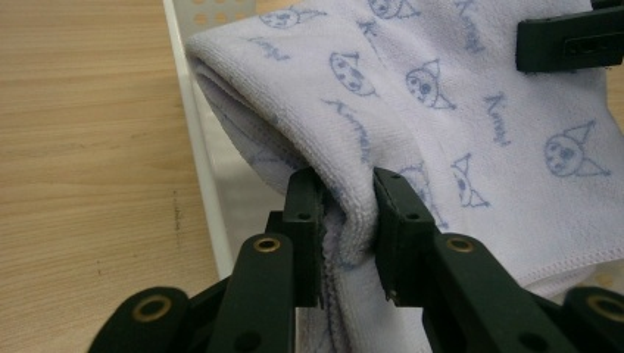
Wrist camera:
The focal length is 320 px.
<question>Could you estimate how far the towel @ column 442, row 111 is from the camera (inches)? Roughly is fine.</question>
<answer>6</answer>
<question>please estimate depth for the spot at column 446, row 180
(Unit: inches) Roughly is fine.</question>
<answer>6</answer>
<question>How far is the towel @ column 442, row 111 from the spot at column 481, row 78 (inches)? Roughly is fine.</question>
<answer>1</answer>
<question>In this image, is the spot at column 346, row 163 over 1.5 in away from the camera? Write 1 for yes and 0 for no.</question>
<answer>1</answer>
